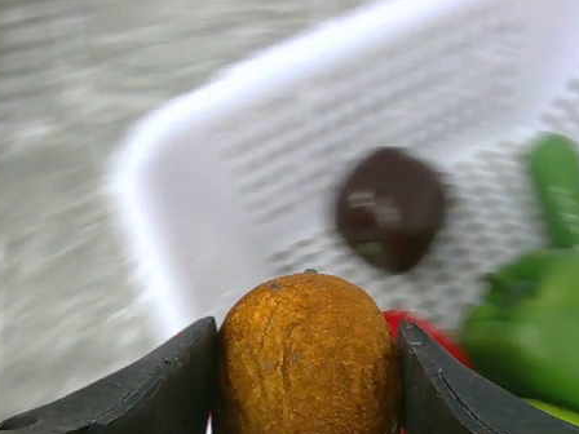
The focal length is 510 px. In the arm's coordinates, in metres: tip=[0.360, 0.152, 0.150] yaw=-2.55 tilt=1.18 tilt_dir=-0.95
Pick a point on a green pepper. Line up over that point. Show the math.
Green pepper: pixel (560, 332)
Where the gripper would land: (306, 335)
Offset right in the picture ≈ 0.098 m
Offset up in the picture ≈ 0.013 m
Picture right, in the arm's axes = (cos(yaw), sin(yaw)) = (cos(-2.55), sin(-2.55)) = (-0.830, -0.558)
Picture up, in the arm's axes = (-sin(yaw), cos(yaw)) = (0.558, -0.830)
Move = offset right · picture right + offset up · picture up = 0.098 · (-0.830, -0.558) + 0.013 · (0.558, -0.830) = (-0.074, -0.065) m
Goal = tip + move = (0.360, 0.152) + (-0.074, -0.065) = (0.286, 0.087) m
Length of the move = √((-0.074)² + (-0.065)²) = 0.098 m
Lined up to begin with (within 0.02 m)? 0.098 ≥ 0.02, so no
